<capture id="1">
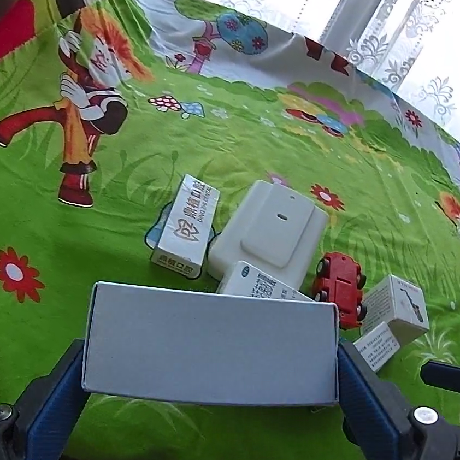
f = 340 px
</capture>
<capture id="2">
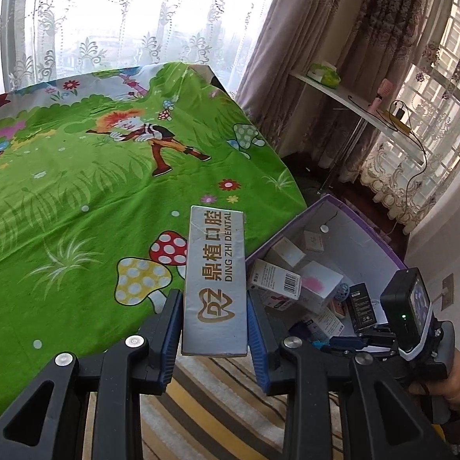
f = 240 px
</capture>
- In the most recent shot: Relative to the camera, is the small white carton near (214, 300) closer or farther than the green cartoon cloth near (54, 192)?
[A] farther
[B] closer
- B
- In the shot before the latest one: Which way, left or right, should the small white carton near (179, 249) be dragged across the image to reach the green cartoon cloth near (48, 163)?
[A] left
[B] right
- A
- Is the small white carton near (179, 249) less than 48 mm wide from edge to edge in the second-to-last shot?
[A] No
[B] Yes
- B
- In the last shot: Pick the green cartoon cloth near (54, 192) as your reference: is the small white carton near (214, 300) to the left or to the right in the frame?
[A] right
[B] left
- A
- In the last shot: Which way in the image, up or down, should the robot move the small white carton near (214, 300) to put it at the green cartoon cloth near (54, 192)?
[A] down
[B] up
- B
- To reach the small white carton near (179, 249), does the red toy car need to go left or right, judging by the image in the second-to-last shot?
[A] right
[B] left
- B
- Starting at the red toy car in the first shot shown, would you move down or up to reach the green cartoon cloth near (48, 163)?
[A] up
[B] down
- A
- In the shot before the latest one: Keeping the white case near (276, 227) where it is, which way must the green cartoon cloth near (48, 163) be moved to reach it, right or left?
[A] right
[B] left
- A
